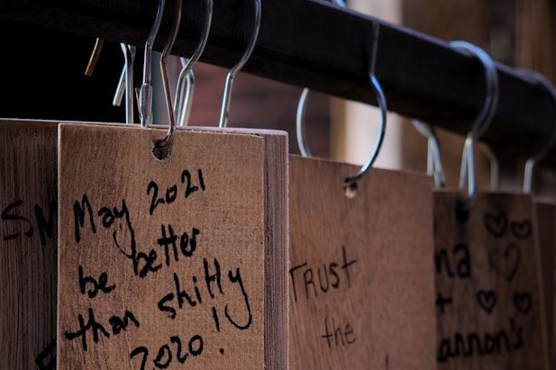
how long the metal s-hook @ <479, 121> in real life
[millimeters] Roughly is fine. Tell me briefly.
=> The longest visible dimension of the metal s-hook @ <479, 121> is 62 millimeters.
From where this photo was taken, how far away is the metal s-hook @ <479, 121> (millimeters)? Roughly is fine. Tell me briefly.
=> The metal s-hook @ <479, 121> sits 612 millimeters from the camera.
